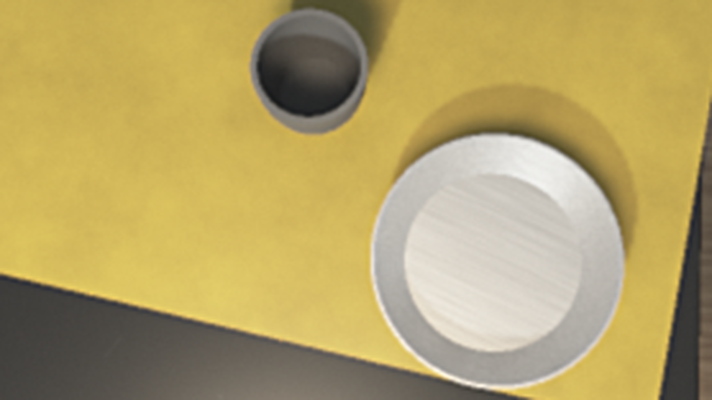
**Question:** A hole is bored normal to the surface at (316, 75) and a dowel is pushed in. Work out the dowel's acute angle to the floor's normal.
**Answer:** 1°

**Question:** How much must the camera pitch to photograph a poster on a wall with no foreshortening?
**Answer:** 83°

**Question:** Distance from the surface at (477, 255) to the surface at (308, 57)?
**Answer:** 15.9 centimeters

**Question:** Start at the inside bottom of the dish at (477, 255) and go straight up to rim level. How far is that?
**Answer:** 2.1 centimeters

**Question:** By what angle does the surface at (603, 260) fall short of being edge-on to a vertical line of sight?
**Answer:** 42°

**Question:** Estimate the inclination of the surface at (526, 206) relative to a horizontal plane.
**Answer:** 0°

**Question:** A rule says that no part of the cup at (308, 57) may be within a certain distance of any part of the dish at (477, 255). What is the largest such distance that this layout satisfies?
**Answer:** 4.5 centimeters

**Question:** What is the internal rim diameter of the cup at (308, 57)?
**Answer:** 5.8 centimeters

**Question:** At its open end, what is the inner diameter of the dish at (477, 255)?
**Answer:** 14.4 centimeters

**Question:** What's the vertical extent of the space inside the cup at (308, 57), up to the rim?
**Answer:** 6.7 centimeters

